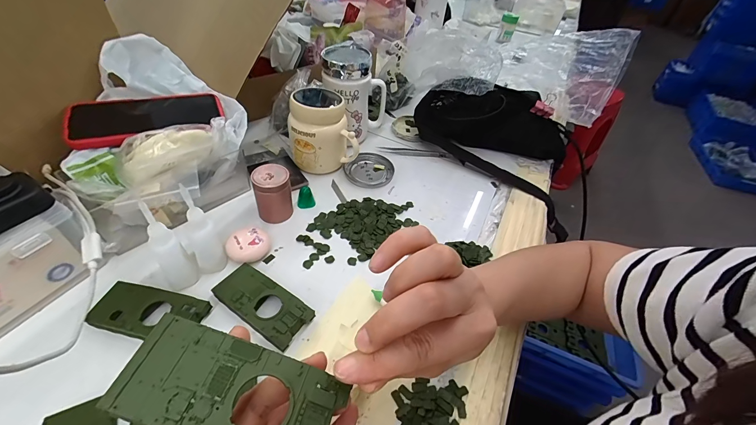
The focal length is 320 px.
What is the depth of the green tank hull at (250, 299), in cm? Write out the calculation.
Endpoints: (228, 275), (298, 332)
Actual size ≈ 9.4 cm
Size in the image = √((298 − 228)² + (332 − 275)²) = 90 px
Distance = focal length × actual size / size in the image = 320 × 9.4 / 90 = 33.4 cm
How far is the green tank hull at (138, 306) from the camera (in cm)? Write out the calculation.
Endpoints: (85, 321), (212, 306)
Actual size ≈ 12.5 cm
Size in the image = √((212 − 85)² + (321 − 306)²) = 128 px
Distance = focal length × actual size / size in the image = 320 × 12.5 / 128 = 31.2 cm
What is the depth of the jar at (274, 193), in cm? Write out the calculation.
Endpoints: (265, 163), (280, 223)
Actual size ≈ 7.9 cm
Size in the image = √((280 − 265)² + (223 − 163)²) = 62 px
Distance = focal length × actual size / size in the image = 320 × 7.9 / 62 = 40.8 cm
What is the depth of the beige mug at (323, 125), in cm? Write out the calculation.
Endpoints: (320, 87), (320, 174)
Actual size ≈ 13.4 cm
Size in the image = 174 − 87 = 87 px
Distance = focal length × actual size / size in the image = 320 × 13.4 / 87 = 49.3 cm
